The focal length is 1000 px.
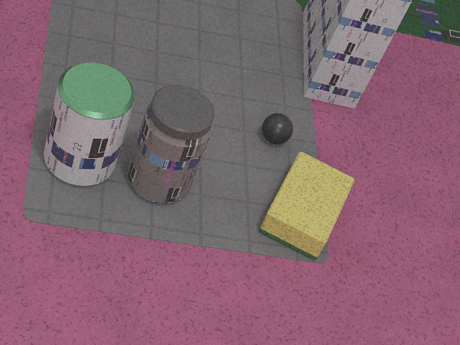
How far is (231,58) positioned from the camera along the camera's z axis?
47.33 inches

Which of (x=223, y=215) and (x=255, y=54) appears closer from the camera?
(x=223, y=215)

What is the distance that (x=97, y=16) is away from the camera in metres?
1.19

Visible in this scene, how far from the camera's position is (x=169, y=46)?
118.6cm

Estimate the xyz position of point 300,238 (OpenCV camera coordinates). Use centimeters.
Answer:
(7.1, 6.7, 102.2)

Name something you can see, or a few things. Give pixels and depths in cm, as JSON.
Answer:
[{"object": "jar", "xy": [170, 144], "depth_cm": 95.6}, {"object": "ball", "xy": [277, 129], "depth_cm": 110.4}]

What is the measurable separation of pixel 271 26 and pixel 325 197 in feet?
0.99

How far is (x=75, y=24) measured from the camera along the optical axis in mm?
1167

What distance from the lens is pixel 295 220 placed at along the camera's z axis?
3.344ft

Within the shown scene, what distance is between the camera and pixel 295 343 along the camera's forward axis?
3.175 feet

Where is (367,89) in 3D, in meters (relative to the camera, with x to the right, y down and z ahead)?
(0.170, -0.102, 1.236)

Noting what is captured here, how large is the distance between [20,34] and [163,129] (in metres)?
0.28

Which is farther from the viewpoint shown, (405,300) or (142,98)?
(142,98)

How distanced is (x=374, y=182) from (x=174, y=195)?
24.9 cm

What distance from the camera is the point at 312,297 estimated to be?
1.01 meters

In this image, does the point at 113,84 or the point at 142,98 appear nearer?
the point at 113,84

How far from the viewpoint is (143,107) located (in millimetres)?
1111

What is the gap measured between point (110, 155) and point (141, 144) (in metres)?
0.04
